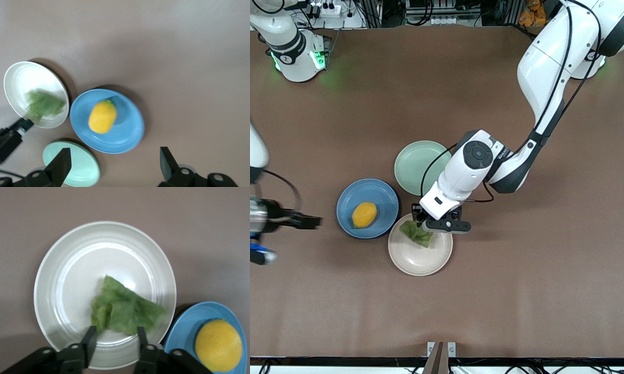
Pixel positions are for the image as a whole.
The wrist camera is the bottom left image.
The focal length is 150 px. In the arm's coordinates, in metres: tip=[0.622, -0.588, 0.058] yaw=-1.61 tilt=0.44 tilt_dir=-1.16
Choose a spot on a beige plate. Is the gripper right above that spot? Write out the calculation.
Beige plate: pixel (78, 265)
Going straight down, the gripper lands at: (105, 330)
Offset right in the picture ≈ -0.037 m
Offset up in the picture ≈ 0.091 m
Picture right, in the arm's axes = (cos(yaw), sin(yaw)) = (cos(-1.61), sin(-1.61)) = (-0.039, -0.999)
Picture up, in the arm's axes = (-sin(yaw), cos(yaw)) = (0.999, -0.039)
Move = offset right × picture right + offset up × picture up = -0.037 × (-0.039, -0.999) + 0.091 × (0.999, -0.039) = (0.092, 0.033) m
Goal = tip + move = (0.622, -0.588) + (0.092, 0.033) = (0.714, -0.555) m
Distance to move = √(0.092² + 0.033²) = 0.098 m
Lined up (within 0.02 m)? 0.098 ≥ 0.02, so no
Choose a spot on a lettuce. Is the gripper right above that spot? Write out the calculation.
Lettuce: pixel (125, 310)
Going straight down, the gripper lands at: (105, 330)
Offset right in the picture ≈ 0.024 m
Offset up in the picture ≈ 0.029 m
Picture right, in the arm's axes = (cos(yaw), sin(yaw)) = (cos(-1.61), sin(-1.61)) = (-0.039, -0.999)
Picture up, in the arm's axes = (-sin(yaw), cos(yaw)) = (0.999, -0.039)
Move = offset right × picture right + offset up × picture up = 0.024 × (-0.039, -0.999) + 0.029 × (0.999, -0.039) = (0.028, -0.025) m
Goal = tip + move = (0.622, -0.588) + (0.028, -0.025) = (0.650, -0.613) m
Distance to move = √(0.028² + (-0.025)²) = 0.038 m
Lined up (within 0.02 m)? 0.038 ≥ 0.02, so no
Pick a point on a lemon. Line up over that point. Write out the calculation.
Lemon: pixel (219, 344)
Going straight down, the gripper lands at: (105, 330)
Offset right in the picture ≈ 0.172 m
Offset up in the picture ≈ -0.032 m
Picture right, in the arm's axes = (cos(yaw), sin(yaw)) = (cos(-1.61), sin(-1.61)) = (-0.039, -0.999)
Picture up, in the arm's axes = (-sin(yaw), cos(yaw)) = (0.999, -0.039)
Move = offset right × picture right + offset up × picture up = 0.172 × (-0.039, -0.999) + (-0.032) × (0.999, -0.039) = (-0.039, -0.171) m
Goal = tip + move = (0.622, -0.588) + (-0.039, -0.171) = (0.583, -0.759) m
Distance to move = √((-0.039)² + (-0.171)²) = 0.175 m
Already lined up (within 0.02 m)? 0.175 ≥ 0.02, so no
